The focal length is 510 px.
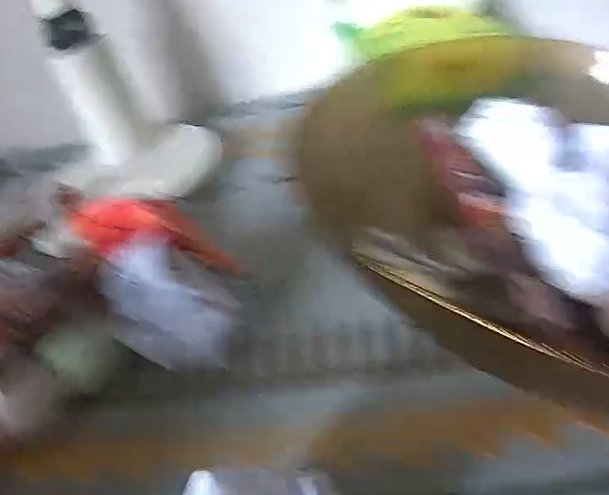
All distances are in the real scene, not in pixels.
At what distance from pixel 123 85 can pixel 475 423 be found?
29.5 centimetres

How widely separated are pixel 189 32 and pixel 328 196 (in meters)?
0.26

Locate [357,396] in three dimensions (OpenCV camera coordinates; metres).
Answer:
(0.021, 0.055, 0.189)

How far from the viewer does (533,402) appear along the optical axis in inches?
6.80

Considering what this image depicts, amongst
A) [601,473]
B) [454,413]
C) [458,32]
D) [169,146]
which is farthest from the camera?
[169,146]

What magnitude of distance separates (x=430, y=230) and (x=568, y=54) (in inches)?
6.20

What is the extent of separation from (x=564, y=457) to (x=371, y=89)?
196 mm

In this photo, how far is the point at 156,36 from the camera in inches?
14.98

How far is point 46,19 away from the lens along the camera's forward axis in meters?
0.29

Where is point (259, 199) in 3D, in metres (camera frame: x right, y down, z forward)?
(-0.026, -0.029, 0.313)

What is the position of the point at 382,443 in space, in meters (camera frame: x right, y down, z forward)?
(0.029, 0.066, 0.171)

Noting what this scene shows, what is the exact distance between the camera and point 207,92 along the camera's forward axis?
0.41 m

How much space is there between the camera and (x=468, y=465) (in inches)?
6.23

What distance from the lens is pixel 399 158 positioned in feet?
0.82

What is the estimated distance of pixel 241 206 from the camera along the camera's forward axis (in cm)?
30.9

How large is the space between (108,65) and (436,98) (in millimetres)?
208

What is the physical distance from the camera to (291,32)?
0.38 meters

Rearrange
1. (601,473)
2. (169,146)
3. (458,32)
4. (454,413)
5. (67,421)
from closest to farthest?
1. (601,473)
2. (454,413)
3. (67,421)
4. (458,32)
5. (169,146)

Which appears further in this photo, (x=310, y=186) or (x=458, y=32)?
(x=458, y=32)

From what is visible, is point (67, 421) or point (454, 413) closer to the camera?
point (454, 413)

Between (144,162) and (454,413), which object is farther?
(144,162)

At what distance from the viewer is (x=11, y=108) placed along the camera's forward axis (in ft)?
1.36

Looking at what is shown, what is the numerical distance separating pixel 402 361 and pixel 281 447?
0.193 feet
